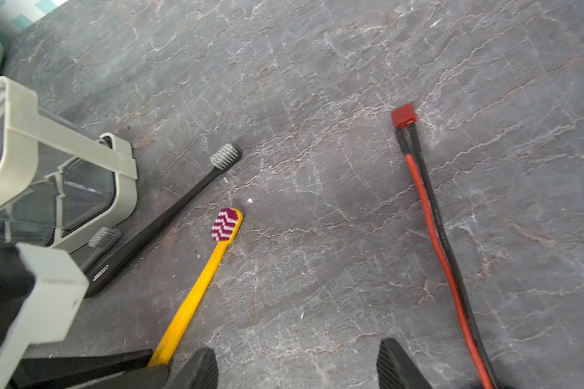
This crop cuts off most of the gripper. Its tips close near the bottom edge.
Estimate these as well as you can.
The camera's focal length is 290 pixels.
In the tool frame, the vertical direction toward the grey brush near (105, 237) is down.
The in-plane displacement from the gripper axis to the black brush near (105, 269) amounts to 6.4 inches left and 2.8 inches down.
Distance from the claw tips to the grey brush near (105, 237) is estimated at 9.0 inches.
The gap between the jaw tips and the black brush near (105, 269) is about 8.8 inches.
